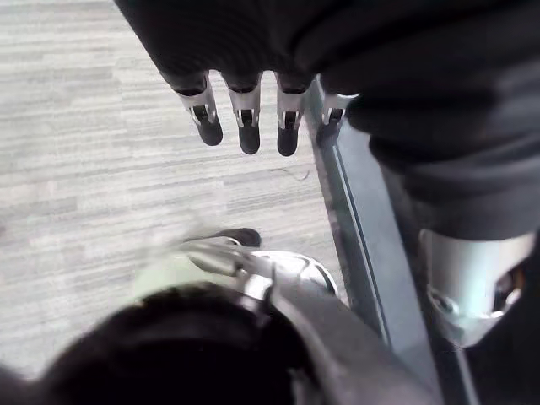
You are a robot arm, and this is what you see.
[request] Distance of the surface at (396, 315) from the lens? Tell me briefly.
[reply] About 20.0 inches from the camera.
[request] distance from camera to the surface at (56, 389)? Tell me briefly.
[reply] I'd estimate 5.2 inches.
[request] How much distance separates the camera from the surface at (62, 178)? Tell me briefly.
[reply] Roughly 21.4 inches from the viewpoint.
[request] Estimate depth: the surface at (166, 216). Tell me briefly.
[reply] About 22.8 inches.
[request] How far into the scene is the surface at (291, 239), counting from the camera? Tell me briefly.
[reply] The camera is 24.8 inches from the surface at (291, 239).
